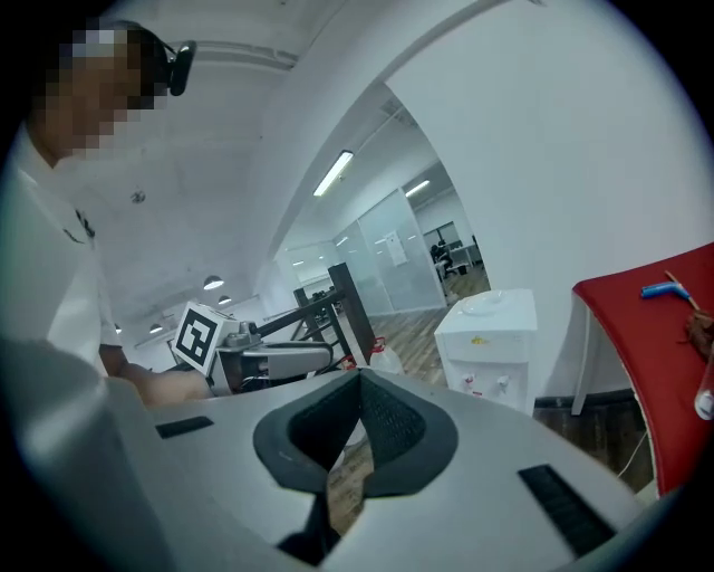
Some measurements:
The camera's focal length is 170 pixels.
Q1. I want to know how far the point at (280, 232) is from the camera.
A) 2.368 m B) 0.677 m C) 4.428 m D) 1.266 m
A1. A

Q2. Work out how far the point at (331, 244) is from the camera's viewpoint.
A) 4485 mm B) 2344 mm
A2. A

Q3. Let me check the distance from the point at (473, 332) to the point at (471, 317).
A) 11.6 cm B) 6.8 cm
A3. B

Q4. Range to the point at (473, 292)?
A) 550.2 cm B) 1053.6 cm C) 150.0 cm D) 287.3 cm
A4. D

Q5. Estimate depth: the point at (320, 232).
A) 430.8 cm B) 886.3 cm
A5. A

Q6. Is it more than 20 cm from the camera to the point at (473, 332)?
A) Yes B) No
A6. A

